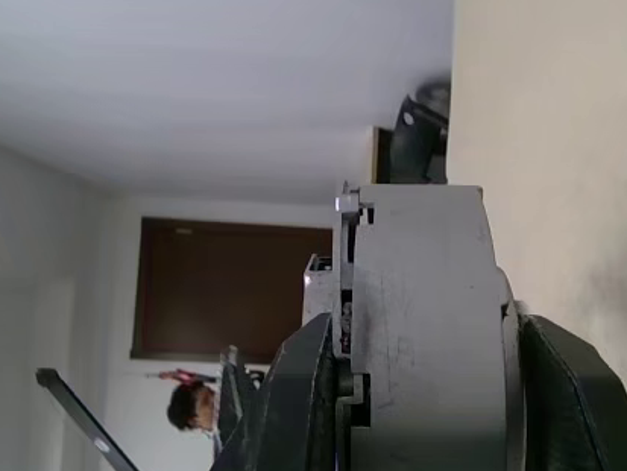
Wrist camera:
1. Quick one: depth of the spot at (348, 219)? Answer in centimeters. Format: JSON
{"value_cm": 10.9}
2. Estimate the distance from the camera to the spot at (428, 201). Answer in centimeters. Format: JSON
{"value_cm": 10.6}
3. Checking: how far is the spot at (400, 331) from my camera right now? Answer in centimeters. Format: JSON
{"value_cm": 8.9}
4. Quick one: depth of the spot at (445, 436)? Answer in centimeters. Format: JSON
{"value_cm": 8.4}
